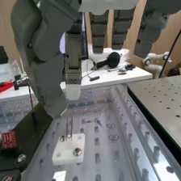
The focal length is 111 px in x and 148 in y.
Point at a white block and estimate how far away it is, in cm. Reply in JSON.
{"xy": [65, 156], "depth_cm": 13.8}
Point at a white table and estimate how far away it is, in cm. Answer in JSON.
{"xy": [106, 78], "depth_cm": 70.8}
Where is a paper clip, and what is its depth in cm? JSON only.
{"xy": [69, 128], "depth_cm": 19.6}
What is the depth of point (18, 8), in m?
0.07
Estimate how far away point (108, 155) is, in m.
0.14
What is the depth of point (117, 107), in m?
0.24
